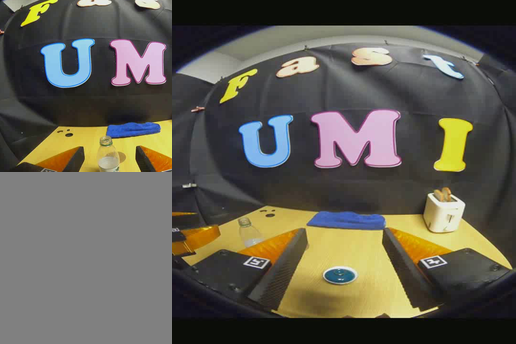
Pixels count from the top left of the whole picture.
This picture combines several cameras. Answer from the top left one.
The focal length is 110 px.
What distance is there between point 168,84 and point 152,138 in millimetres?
401

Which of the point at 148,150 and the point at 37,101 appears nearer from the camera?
the point at 148,150

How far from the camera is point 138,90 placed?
589 millimetres

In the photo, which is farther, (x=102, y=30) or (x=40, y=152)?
(x=102, y=30)

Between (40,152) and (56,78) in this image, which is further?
(56,78)

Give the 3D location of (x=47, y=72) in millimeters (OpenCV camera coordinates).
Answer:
(-235, -97, 636)

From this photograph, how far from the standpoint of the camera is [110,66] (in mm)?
589

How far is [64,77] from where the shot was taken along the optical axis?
627 millimetres

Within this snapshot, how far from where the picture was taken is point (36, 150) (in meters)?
0.43

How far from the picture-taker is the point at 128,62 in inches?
22.36

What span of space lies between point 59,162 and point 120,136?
0.51 metres

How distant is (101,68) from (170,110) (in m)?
0.58

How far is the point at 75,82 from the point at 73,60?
14.6 cm

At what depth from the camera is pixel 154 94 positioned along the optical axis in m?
0.58

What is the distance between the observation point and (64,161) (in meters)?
0.10

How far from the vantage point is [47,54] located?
0.62 metres

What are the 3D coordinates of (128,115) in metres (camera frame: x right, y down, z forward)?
(0.267, 0.214, 0.622)
